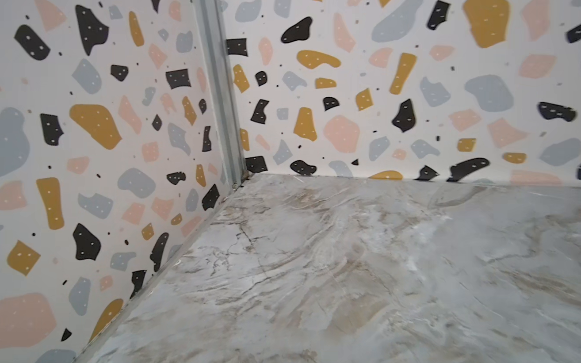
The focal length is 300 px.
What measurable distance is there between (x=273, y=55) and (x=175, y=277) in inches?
14.20

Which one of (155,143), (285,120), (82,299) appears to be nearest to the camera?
(82,299)

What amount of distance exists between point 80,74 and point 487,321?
44.2cm

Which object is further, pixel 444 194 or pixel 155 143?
pixel 444 194

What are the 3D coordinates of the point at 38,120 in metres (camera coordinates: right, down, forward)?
(-0.242, -0.056, 0.265)

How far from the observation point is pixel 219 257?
34.9 cm

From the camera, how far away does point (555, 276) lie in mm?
297

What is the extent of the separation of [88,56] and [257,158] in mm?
325

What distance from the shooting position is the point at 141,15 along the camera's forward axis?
0.39 meters

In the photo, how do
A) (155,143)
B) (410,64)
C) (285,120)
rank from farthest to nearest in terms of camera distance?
(285,120) → (410,64) → (155,143)

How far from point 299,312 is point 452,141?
1.165ft

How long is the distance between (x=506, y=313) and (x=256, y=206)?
12.01 inches

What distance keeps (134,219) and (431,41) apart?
45.0 centimetres

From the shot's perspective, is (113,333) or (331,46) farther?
(331,46)

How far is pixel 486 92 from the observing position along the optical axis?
1.502 ft

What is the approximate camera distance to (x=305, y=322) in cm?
25.9

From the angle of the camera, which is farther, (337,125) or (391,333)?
(337,125)

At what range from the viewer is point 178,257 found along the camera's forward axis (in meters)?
0.37

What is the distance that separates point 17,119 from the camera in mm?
249

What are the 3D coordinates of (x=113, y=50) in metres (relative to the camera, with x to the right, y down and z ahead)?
(-0.210, -0.142, 0.349)

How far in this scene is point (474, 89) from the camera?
46.0cm

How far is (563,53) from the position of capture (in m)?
0.42

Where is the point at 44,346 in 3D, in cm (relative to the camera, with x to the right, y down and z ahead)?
(-25.1, 15.6, 25.3)
